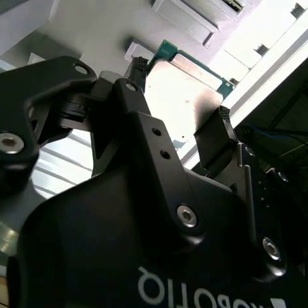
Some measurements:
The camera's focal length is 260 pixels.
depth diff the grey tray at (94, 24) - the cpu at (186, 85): 7.6 cm.
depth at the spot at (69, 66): 10.5 cm.
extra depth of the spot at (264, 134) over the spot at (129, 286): 115.0 cm.
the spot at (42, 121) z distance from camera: 9.4 cm.
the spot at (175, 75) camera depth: 14.3 cm.
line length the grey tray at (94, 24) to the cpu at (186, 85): 12.7 cm.
